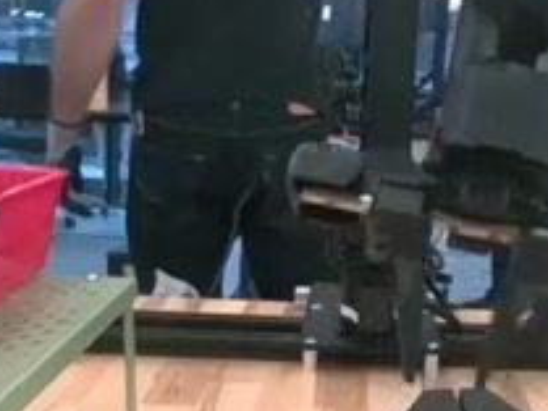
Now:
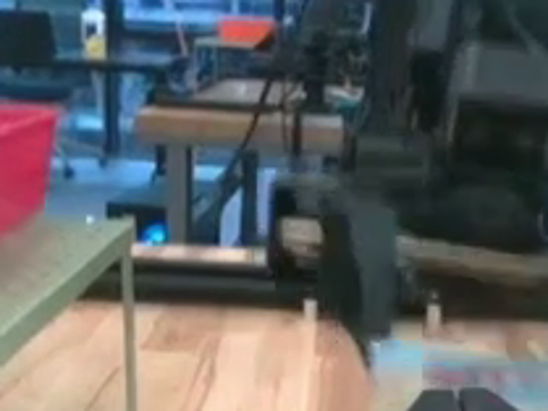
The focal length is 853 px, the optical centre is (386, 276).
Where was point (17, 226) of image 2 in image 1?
[21, 284]
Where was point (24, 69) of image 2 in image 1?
[26, 121]
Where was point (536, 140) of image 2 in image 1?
moved
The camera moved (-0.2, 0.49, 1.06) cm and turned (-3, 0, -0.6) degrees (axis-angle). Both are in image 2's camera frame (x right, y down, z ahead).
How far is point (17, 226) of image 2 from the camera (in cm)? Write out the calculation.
In image 1: (21, 284)
Lens distortion: small
Corrected for the turn = (21, 284) rotated by (3, 0, 0.6) degrees = (21, 235)
Shift in y = 235 - 226 = 9 px, too small to triangulate
Estimated depth ≈ 43.0 cm
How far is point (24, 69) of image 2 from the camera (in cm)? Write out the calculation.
In image 1: (26, 121)
Lens distortion: small
Corrected for the turn = (26, 121) rotated by (3, 0, 0.6) degrees = (24, 71)
Shift in y = 71 - 69 = 2 px, too small to triangulate
Estimated depth ≈ 366.5 cm
